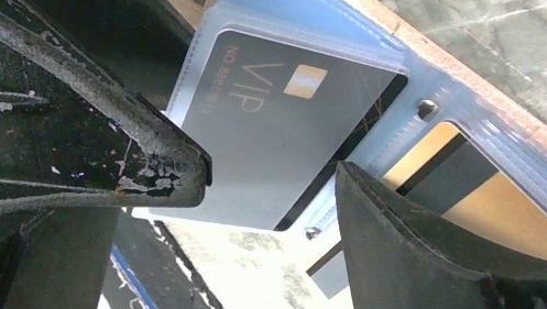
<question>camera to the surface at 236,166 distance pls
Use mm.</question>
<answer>151</answer>
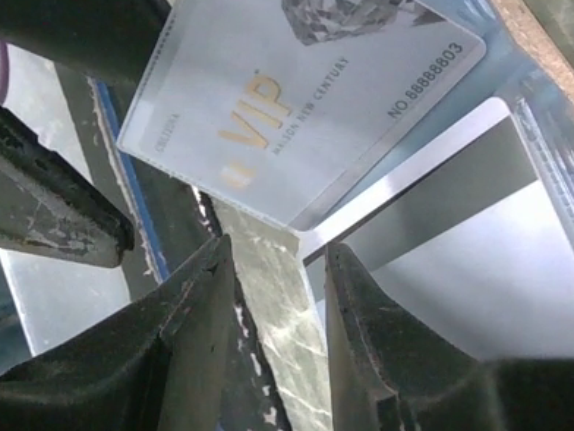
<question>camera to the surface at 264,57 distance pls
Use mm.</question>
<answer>130</answer>
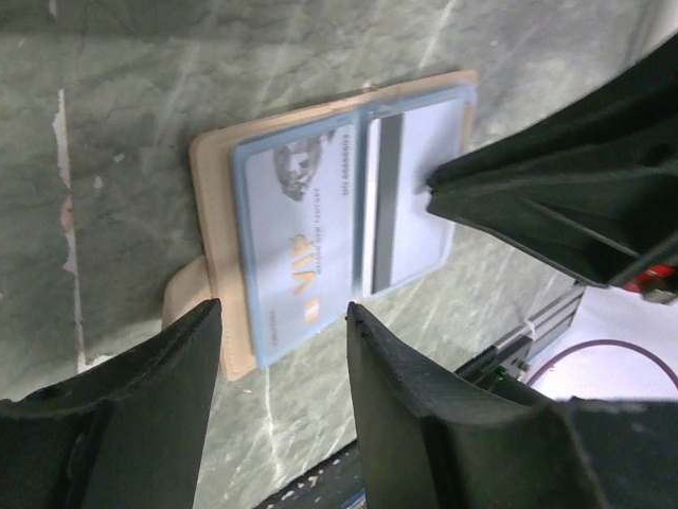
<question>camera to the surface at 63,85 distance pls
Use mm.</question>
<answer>106</answer>
